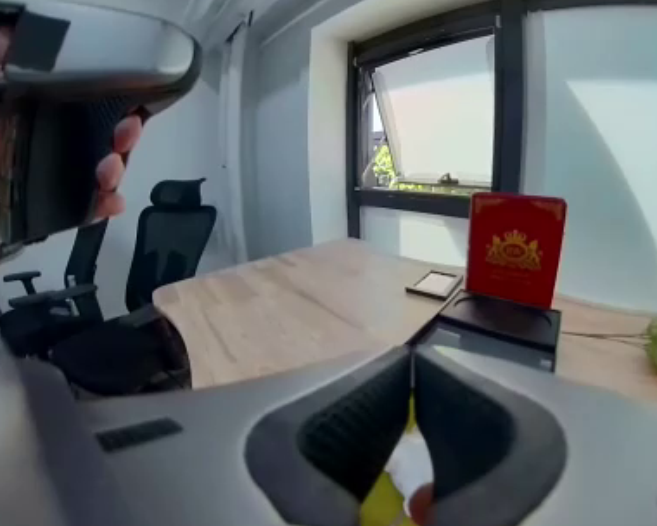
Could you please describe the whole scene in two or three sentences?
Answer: The view is of a bright room with pale walls, where a light wood desk stands near a dark-framed window that is tilted open. A red item with a gold crest stands upright on the desk beside a dark box-like object and a small framed item, and black office chairs are on the left. Gripper jaws fill the bottom of the view, and a hand holding a grey and black device is at the upper left.
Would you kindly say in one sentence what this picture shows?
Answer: It shows an office-like room seen from behind a gripper, with a wooden desk, black chairs, a window and a red item bearing a gold emblem.
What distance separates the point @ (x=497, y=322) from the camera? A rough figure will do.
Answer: ~0.4m
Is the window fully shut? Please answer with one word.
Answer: No
